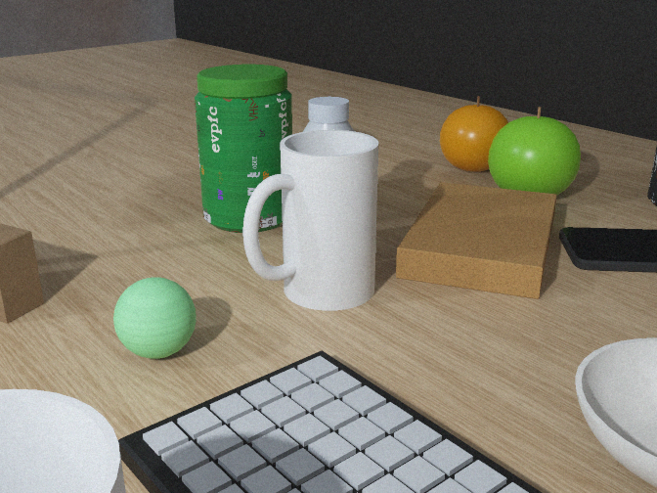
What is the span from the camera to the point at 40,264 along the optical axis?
56.9cm

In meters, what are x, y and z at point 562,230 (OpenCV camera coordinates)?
(0.193, -0.013, 0.611)

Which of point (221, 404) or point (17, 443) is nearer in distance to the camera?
point (17, 443)

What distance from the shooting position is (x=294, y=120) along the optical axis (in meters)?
0.99

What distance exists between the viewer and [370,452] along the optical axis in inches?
13.43

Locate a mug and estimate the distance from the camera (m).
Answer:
(322,219), 0.475 m

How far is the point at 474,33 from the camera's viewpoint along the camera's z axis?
1.05 metres

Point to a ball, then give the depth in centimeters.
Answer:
(154, 318), 41.8 centimeters

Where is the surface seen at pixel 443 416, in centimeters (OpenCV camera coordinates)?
(6.1, 9.1, 39.4)

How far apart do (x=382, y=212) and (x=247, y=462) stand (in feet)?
1.22

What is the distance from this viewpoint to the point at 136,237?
619mm

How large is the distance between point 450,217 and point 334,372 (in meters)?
0.23

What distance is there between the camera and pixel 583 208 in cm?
67.9

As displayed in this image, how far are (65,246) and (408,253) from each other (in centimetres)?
28.4

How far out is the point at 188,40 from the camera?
1.68 m

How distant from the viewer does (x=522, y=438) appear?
14.87 inches

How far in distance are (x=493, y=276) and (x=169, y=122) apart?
0.60 metres

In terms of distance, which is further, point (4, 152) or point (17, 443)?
point (4, 152)
